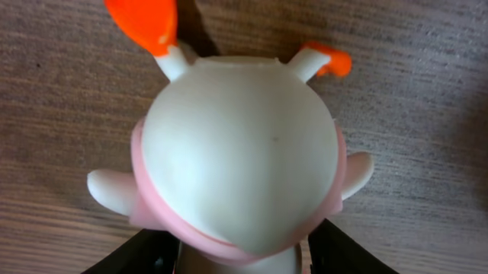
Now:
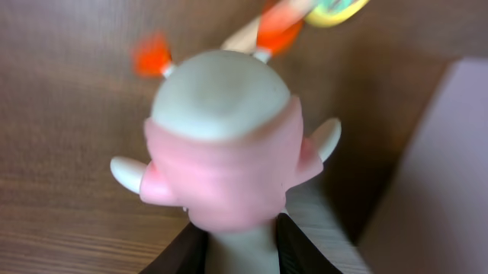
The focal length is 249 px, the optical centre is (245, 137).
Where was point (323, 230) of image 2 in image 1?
[460, 209]
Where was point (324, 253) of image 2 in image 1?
[444, 242]
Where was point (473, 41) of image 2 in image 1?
out of view
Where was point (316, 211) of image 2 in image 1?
[463, 177]
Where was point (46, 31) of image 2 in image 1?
out of view
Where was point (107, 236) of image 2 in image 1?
[71, 205]
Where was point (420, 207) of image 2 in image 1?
out of view
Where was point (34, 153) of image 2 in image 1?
out of view
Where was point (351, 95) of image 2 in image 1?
out of view
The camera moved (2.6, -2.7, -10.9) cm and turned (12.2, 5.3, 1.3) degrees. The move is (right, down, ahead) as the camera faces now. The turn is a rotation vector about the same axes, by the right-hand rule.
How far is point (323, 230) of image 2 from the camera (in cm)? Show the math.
Same point in image 1: (460, 209)
Lens distortion: small
Corrected for the turn = (460, 209) rotated by (-12.2, -5.3, -1.3) degrees = (440, 258)
Disparity in x = 440 - 323 = 117 px
Pixels from centre = 440 - 245 = 195 px
Depth = (focal length × move right - pixels from centre × move ahead) / disparity = (249 × 2.6 - 195 × (-10.9)) / 117 = (647.4 - (-2125.5)) / 117 = 2772.9 / 117 = 23.7 cm
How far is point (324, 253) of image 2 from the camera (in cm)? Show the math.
Same point in image 1: (444, 242)
Lens distortion: small
Corrected for the turn = (444, 242) rotated by (-12.2, -5.3, -1.3) degrees = (432, 296)
Disparity in x = 432 - 324 = 108 px
Pixels from centre = 432 - 245 = 187 px
Depth = (focal length × move right - pixels from centre × move ahead) / disparity = (249 × 2.6 - 187 × (-10.9)) / 108 = (647.4 - (-2038.3)) / 108 = 2685.7 / 108 = 24.9 cm
